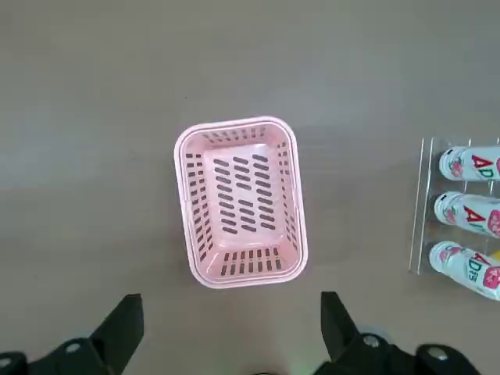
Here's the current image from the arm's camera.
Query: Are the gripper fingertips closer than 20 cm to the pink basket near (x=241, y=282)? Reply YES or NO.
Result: NO
